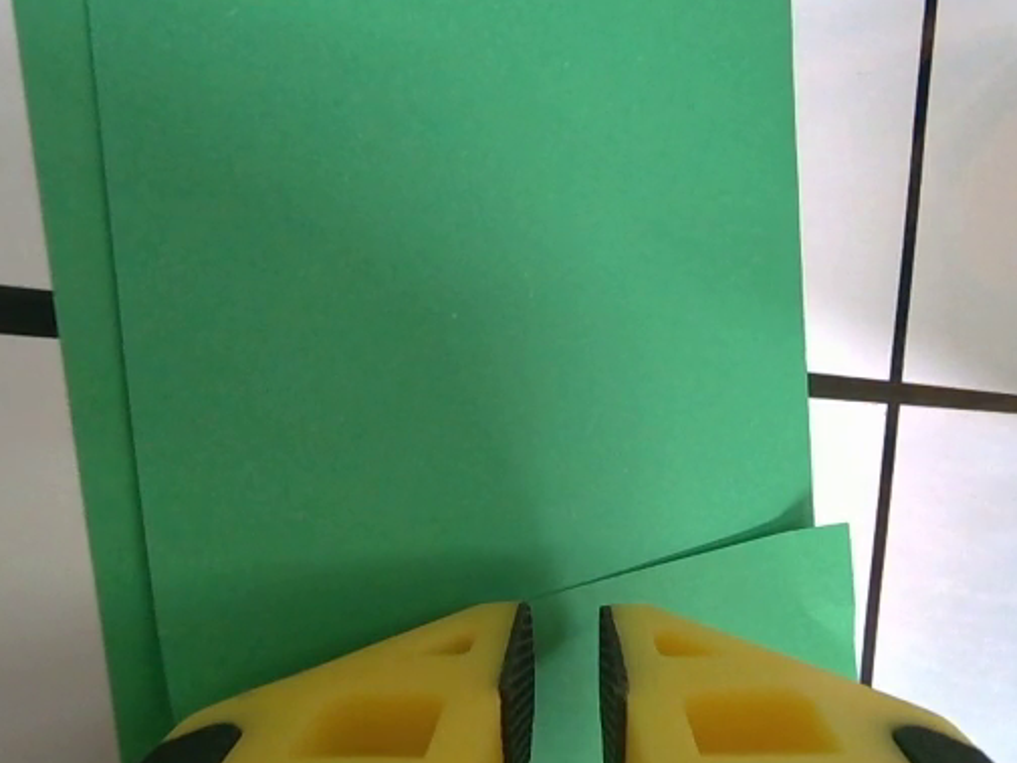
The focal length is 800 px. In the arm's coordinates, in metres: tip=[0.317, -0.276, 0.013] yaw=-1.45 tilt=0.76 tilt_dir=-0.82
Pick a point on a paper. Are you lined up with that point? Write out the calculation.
Paper: at (436, 265)
Where the gripper would land if lowered straight down: (538, 626)
Offset right in the image ≈ -0.014 m
Offset up in the image ≈ 0.044 m
Image right, in the arm's axes = (cos(yaw), sin(yaw)) = (cos(-1.45), sin(-1.45)) = (0.121, -0.993)
Image up, in the arm's axes = (-sin(yaw), cos(yaw)) = (0.993, 0.121)
Move = offset right × image right + offset up × image up = -0.014 × (0.121, -0.993) + 0.044 × (0.993, 0.121) = (0.042, 0.019) m
Target = tip + move = (0.317, -0.276) + (0.042, 0.019) = (0.359, -0.257) m
Distance to move = √(0.042² + 0.019²) = 0.046 m
Lined up (within 0.02 m)? 0.046 ≥ 0.02, so no
